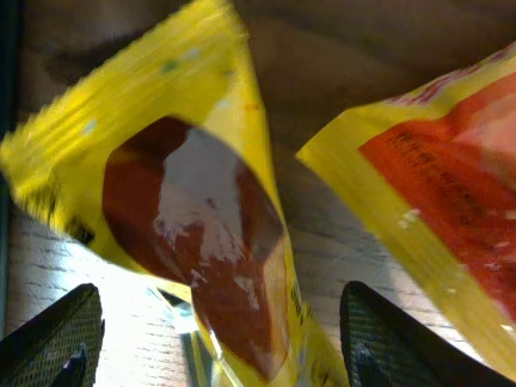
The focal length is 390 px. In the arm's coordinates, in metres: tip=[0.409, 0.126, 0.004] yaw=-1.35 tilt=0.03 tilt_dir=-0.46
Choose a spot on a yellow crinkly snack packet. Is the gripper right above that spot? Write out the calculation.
Yellow crinkly snack packet: at (136, 165)
Spot straight below the gripper: (214, 276)
Offset right in the image ≈ -0.015 m
Offset up in the image ≈ 0.041 m
Image right, in the arm's axes = (cos(yaw), sin(yaw)) = (cos(-1.35), sin(-1.35)) = (0.219, -0.976)
Image up, in the arm's axes = (-sin(yaw), cos(yaw)) = (0.976, 0.219)
Move = offset right × image right + offset up × image up = -0.015 × (0.219, -0.976) + 0.041 × (0.976, 0.219) = (0.037, 0.024) m
New position = tip + move = (0.409, 0.126) + (0.037, 0.024) = (0.446, 0.150) m
Distance to move = √(0.037² + 0.024²) = 0.044 m
Lined up (within 0.02 m)? 0.044 ≥ 0.02, so no
